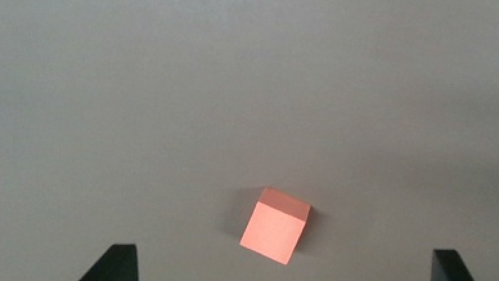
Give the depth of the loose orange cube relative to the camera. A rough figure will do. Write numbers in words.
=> Twenty-three inches
